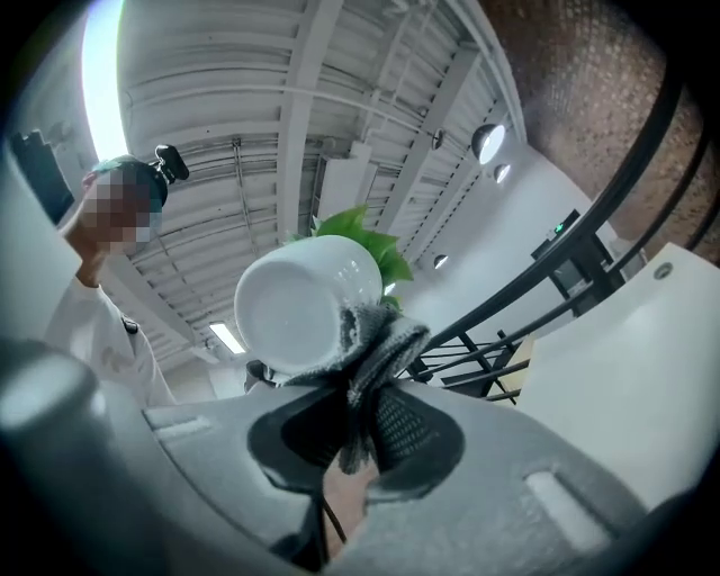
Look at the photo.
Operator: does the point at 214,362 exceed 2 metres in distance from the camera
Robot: yes
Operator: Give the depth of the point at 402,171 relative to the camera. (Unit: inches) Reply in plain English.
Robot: From where the picture was taken, the point at 402,171 is about 91.0 inches away.
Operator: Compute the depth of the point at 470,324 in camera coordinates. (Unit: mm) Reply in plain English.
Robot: Seen from the camera, the point at 470,324 lies at a depth of 849 millimetres.
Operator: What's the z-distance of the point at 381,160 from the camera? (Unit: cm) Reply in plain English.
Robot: The camera sees the point at 381,160 at a depth of 198.9 centimetres.
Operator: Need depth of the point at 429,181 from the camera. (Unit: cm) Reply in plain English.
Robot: The range from the camera to the point at 429,181 is 296.3 centimetres.
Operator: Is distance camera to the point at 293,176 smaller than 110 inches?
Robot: yes
